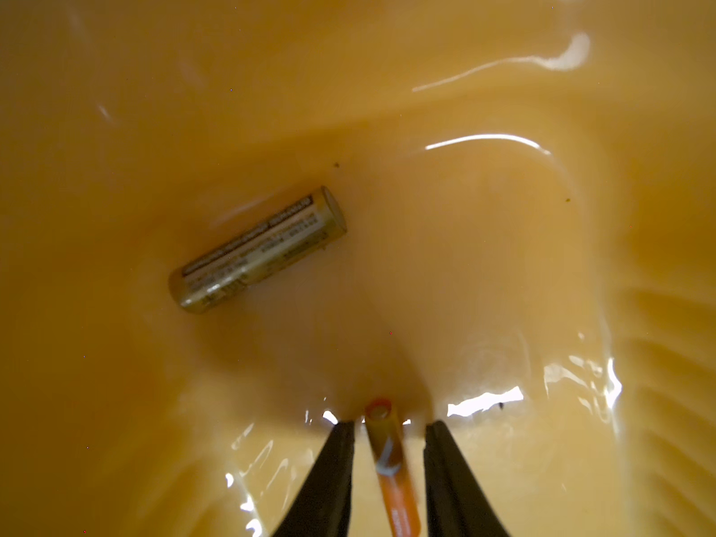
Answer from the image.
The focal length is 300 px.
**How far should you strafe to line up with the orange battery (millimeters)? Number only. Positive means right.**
-3

